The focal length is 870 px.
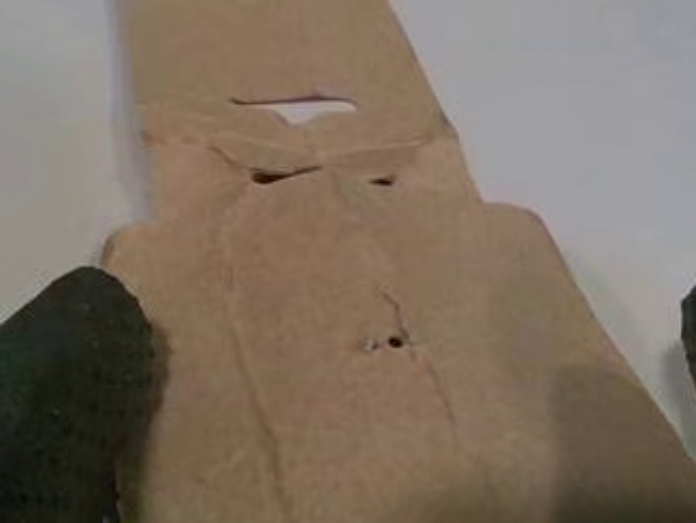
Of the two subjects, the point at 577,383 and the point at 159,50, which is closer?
the point at 577,383

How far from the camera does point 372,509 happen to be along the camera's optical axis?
90 millimetres

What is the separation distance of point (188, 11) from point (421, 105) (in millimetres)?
45

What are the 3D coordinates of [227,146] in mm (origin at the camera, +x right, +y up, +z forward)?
(-18, 17, 132)

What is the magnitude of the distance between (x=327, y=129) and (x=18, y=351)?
0.07 m

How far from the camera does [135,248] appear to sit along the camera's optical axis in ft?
0.38

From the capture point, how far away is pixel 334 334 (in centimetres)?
10.4

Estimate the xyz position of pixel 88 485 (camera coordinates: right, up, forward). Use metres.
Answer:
(-0.023, -0.020, 0.079)

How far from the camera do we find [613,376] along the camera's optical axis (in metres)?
0.10

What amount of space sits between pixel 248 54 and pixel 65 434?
0.09 meters

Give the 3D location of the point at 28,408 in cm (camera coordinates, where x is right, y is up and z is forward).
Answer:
(-2.6, -1.2, 7.1)

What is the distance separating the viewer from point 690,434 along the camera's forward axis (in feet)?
0.35

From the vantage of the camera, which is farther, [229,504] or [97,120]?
[97,120]

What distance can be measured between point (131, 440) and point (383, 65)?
0.273 feet

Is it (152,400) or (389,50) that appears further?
(389,50)

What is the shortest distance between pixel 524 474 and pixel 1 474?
5.3cm

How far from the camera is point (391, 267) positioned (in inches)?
4.44

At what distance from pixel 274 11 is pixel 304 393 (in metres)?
0.08

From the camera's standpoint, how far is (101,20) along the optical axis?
16.6 centimetres

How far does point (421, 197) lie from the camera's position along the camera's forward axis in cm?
12.6

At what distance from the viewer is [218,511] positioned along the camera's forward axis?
9.0cm
